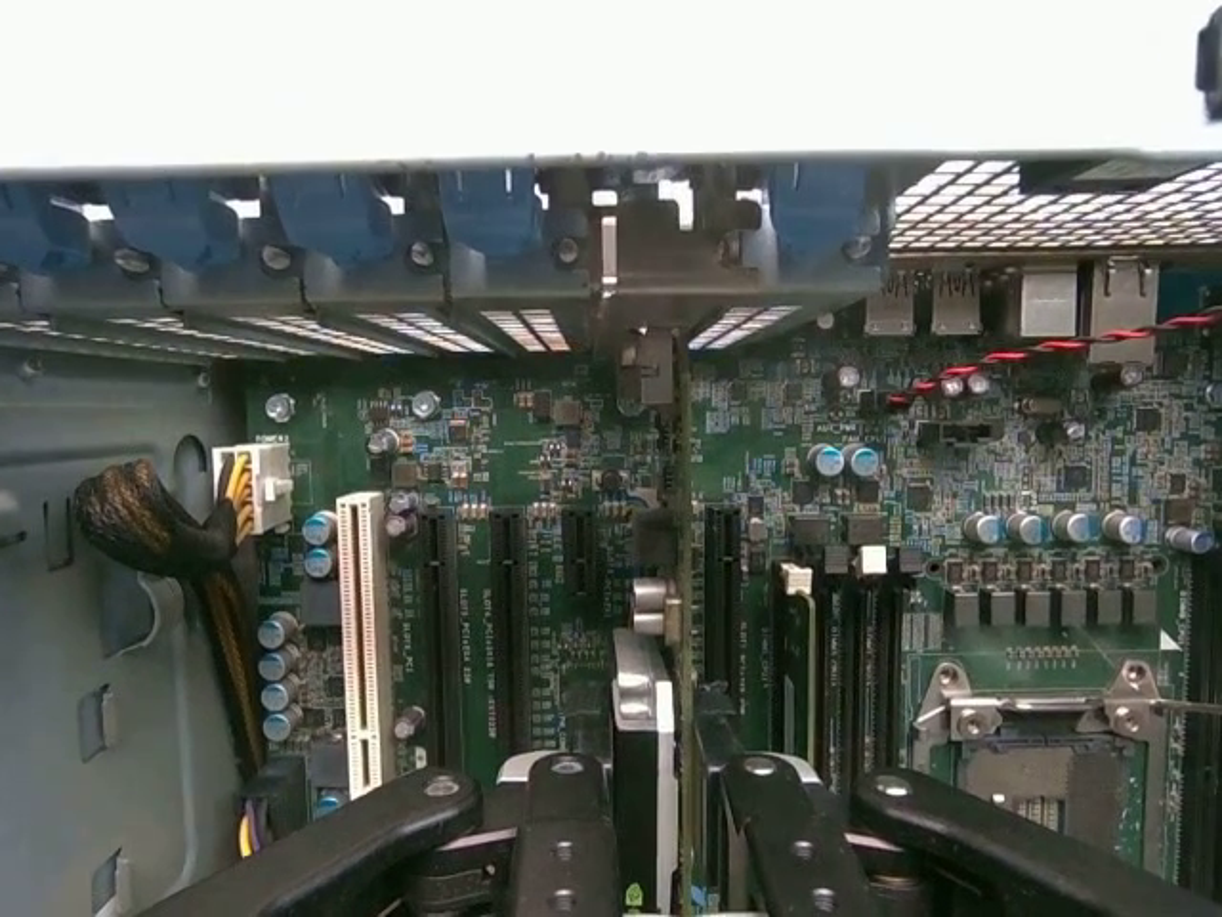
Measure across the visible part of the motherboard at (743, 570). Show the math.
Actual size ~ 27.0 cm
Opposite edges: (275, 533), (1191, 607)
Size in the image = sqrt((1191 - 275)**2 + (607 - 533)**2) = 919 px
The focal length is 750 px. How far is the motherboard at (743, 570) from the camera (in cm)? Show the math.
Depth = focal length * actual size / size in the image = 750 * 27.0 / 919 = 22.0 cm
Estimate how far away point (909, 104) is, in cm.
6.5
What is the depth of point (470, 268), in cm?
10.5
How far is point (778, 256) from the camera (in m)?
0.11
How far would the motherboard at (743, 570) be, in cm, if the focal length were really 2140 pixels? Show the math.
Depth = focal length * actual size / size in the image = 2140 * 27.0 / 919 = 62.9 cm
